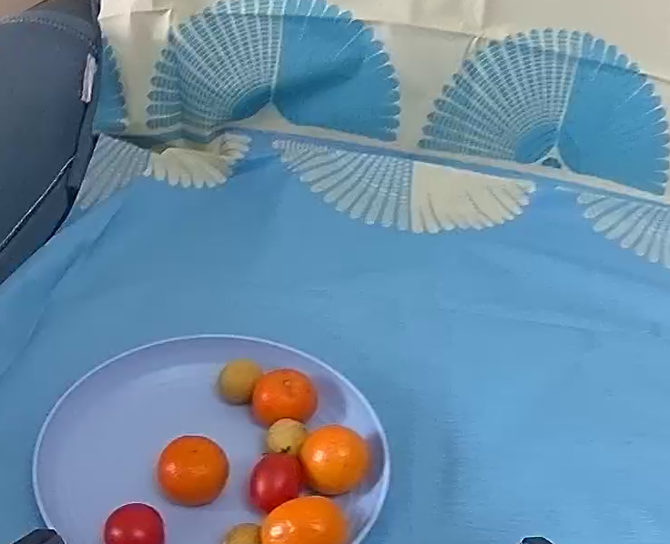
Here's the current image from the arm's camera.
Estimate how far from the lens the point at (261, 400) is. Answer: 39 cm
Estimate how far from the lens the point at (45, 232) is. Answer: 58 cm
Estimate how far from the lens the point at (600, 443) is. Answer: 40 cm
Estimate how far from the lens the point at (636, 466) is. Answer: 39 cm
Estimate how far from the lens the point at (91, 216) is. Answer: 55 cm
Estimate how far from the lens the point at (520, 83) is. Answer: 66 cm
